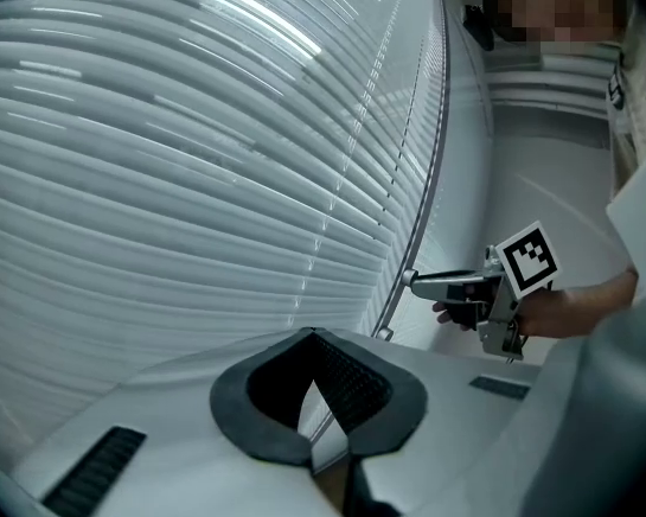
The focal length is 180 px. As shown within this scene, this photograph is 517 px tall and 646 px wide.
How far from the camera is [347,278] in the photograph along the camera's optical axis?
24.8 centimetres

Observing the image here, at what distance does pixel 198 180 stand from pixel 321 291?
0.577 feet

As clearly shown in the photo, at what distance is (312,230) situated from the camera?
0.183 meters

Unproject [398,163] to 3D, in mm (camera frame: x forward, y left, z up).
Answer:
(246, -120, 146)

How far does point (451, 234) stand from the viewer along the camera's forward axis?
0.534m

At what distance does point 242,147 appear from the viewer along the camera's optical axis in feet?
0.366

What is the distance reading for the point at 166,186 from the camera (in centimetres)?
8.8

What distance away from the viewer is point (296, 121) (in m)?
0.130

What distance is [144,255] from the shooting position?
0.308 ft

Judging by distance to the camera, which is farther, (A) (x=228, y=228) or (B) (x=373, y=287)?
(B) (x=373, y=287)

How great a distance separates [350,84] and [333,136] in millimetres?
74

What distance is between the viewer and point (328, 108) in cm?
14.4

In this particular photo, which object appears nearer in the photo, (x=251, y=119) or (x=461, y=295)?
(x=251, y=119)

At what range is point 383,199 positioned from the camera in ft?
0.812

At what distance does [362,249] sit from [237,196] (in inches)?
7.01

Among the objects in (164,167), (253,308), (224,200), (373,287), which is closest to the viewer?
(164,167)

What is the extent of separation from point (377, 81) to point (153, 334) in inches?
14.97

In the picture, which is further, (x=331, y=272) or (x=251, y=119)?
(x=331, y=272)

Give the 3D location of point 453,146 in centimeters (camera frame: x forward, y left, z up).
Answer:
(40.9, -39.4, 32.1)

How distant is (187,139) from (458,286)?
30.9 centimetres

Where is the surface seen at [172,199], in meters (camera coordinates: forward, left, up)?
(0.095, 0.103, 0.039)

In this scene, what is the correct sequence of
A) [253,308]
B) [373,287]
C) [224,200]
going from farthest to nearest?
1. [373,287]
2. [253,308]
3. [224,200]

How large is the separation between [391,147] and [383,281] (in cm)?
21.6
